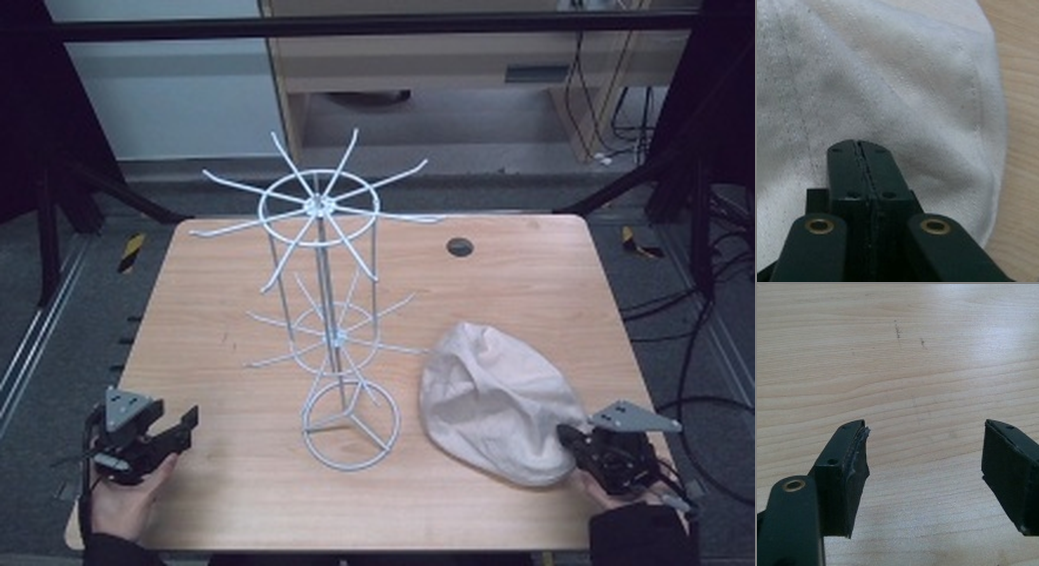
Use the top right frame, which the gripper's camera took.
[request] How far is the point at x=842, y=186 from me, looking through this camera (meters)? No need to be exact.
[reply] 0.08 m
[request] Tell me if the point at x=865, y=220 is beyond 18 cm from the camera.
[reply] no
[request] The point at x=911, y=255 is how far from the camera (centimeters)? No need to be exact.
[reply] 7 cm
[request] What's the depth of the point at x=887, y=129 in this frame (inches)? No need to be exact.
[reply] 5 in
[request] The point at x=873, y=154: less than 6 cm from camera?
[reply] no
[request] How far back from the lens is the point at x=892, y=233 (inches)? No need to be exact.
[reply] 3 in
